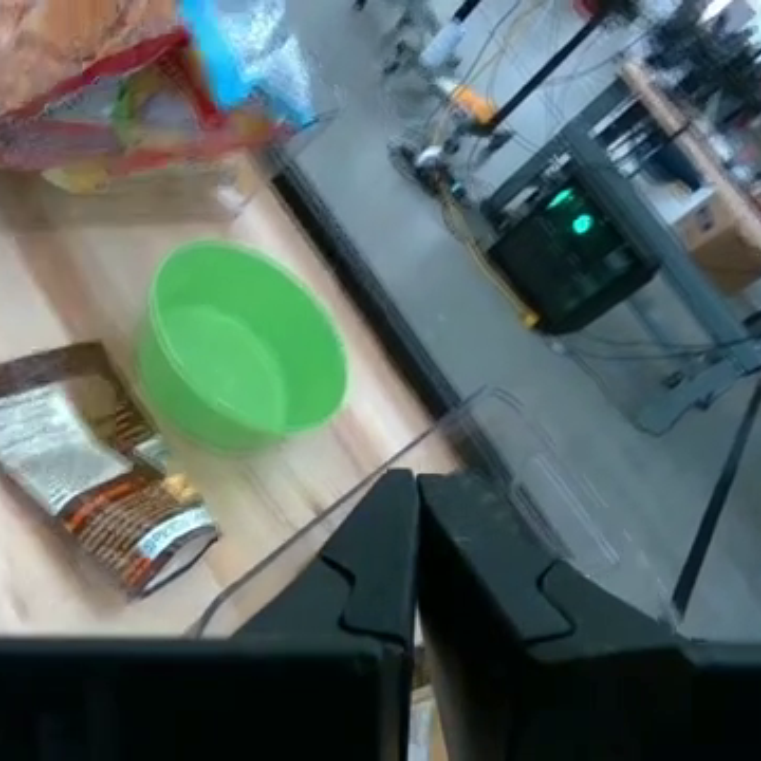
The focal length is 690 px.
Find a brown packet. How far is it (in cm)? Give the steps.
Position in the image: (68, 436)
Edges: (23, 501), (147, 420)
Apparent size = √((147 − 23)² + (501 − 420)²) = 148 px
Actual size ≈ 6.7 cm
Depth = focal length × actual size / apparent size = 690 × 6.7 / 148 = 31.2 cm
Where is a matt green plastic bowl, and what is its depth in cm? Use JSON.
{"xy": [242, 366], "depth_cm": 40.4}
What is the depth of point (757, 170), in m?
3.237
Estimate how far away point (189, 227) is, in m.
0.445
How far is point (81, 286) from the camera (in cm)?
36.3
